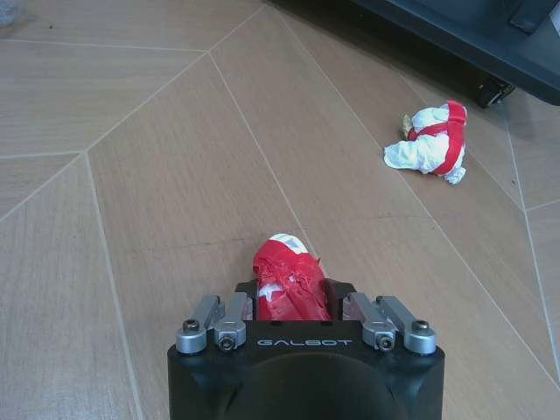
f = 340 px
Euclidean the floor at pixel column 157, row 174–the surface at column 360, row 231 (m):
0.175
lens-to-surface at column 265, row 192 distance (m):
0.291
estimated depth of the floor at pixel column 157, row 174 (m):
0.268
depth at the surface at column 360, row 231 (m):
0.298
